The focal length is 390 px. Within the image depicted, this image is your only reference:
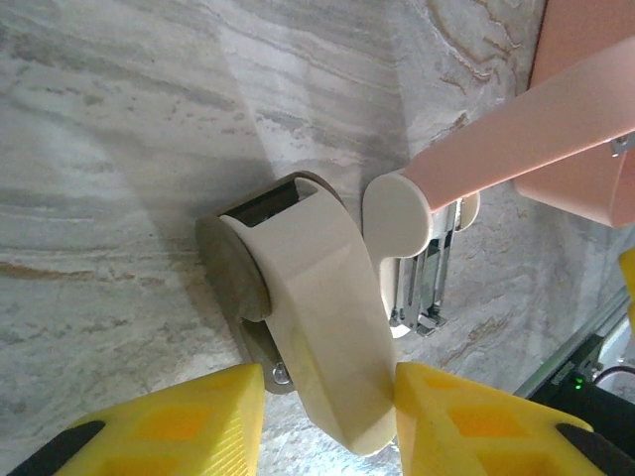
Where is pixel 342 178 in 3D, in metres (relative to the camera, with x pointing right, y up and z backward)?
(0.006, 0.018, -0.117)

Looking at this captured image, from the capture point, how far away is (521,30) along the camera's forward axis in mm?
157

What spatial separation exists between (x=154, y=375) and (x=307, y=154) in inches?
2.69

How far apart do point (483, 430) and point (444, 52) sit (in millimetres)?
116

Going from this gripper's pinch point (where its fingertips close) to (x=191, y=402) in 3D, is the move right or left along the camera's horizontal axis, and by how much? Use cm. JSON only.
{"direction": "left", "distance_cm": 2.5}

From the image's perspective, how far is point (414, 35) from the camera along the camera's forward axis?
11.9 centimetres

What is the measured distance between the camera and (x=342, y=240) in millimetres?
81

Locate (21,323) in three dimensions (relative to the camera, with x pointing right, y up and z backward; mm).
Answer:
(-58, -16, -74)

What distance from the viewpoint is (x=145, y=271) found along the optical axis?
8.6cm

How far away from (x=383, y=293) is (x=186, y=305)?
2.57 inches

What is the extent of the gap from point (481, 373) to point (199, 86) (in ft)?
0.740

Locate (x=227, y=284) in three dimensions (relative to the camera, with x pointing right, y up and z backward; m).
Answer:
(-0.022, -0.010, -0.090)

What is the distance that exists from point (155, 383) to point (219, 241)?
0.138ft

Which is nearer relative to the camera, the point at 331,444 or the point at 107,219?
the point at 107,219

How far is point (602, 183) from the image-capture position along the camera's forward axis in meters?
0.151

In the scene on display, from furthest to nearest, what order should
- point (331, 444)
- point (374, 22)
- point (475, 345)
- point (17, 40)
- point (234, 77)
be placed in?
point (475, 345), point (331, 444), point (374, 22), point (234, 77), point (17, 40)

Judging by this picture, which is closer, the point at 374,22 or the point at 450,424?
the point at 450,424

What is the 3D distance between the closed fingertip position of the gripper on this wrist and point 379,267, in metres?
0.046

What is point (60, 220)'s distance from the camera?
2.88 inches

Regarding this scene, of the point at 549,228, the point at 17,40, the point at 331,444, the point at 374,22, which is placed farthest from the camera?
the point at 549,228

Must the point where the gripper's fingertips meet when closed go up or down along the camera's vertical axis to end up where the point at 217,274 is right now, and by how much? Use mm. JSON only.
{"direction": "up", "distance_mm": 27}

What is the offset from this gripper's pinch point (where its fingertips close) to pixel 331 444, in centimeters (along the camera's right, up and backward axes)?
(0.2, -4.6, -6.0)

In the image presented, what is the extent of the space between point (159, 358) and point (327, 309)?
46 millimetres

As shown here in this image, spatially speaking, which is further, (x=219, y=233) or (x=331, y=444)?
(x=331, y=444)

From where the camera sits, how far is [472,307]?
0.657 feet

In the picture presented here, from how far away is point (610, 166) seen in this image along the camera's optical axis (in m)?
0.148

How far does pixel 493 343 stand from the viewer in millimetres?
232
